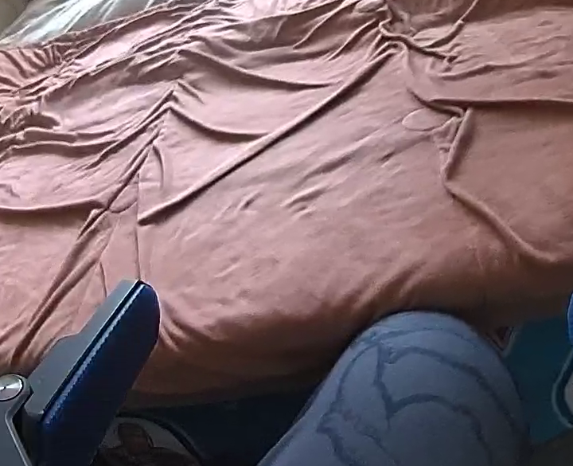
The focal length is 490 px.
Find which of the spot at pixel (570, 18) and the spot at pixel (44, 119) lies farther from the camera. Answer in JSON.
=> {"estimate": "spot at pixel (44, 119)"}
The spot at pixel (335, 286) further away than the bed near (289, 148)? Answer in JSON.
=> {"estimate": false}
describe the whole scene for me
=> a rumpled, dusty pink sheet is spread over what looks like a bed and fills most of the view. at the bottom there's a knee in bluish patterned fabric, and a dark gripper finger with a blue pad sticks in from the lower left. a bit of pale fabric shows at the top left corner.
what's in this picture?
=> a bed covered with a wrinkled, pinkish-brown sheet, with a blue patterned knee and part of a gripper in front of it.
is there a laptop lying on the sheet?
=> no, there's no laptop on it.
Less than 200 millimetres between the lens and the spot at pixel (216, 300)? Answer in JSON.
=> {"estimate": false}
